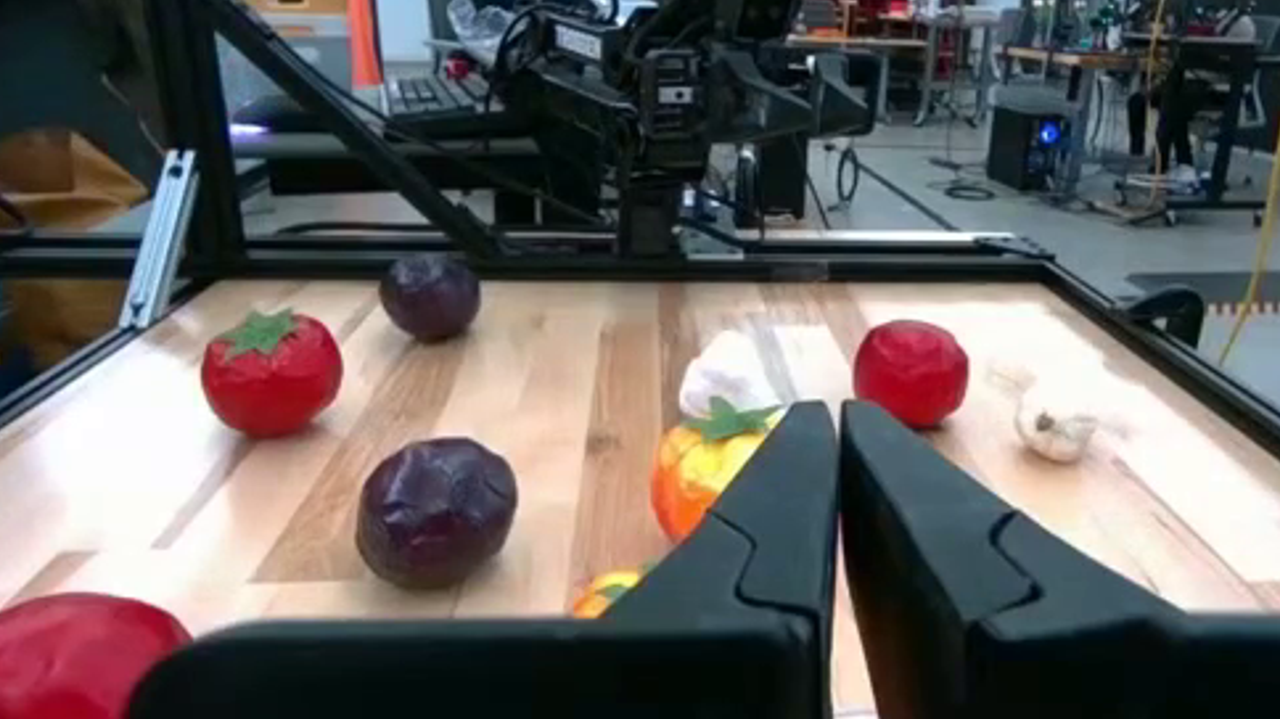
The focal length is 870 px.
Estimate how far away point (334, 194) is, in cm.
106.4
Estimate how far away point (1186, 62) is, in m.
4.68
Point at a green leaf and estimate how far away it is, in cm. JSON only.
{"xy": [257, 334], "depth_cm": 48.1}
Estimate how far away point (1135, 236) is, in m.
4.50
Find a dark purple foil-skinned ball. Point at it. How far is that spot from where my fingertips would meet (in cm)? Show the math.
Where the fingertips would meet: pixel (837, 446), depth ≈ 10.9 cm
Dark purple foil-skinned ball: pixel (440, 492), depth ≈ 36.0 cm
Forward = object depth - fingertip depth = 36.0 - 10.9 = 25.1 cm
Right of the fingertips ≈ -14.2 cm
Down from the fingertips ≈ 6.3 cm
Total distance = √(forward² + right² + down²) = √(25.1² + (-14.2)² + 6.3²) = 29.5 cm
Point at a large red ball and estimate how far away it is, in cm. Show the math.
Pixel: (911, 360)
Opposite edges: (862, 340), (960, 398)
Size in the image = √((960 - 862)² + (398 - 340)²) = 114 px
Real size ≈ 6.6 cm
Depth = focal length · real size / size in the image = 870 · 6.6 / 114 = 50.4 cm
